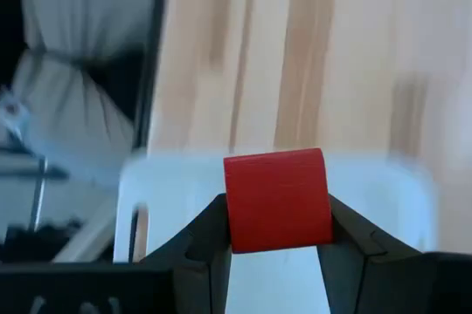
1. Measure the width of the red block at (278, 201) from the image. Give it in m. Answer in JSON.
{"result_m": 0.029}
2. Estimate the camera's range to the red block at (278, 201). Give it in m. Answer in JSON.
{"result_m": 0.082}
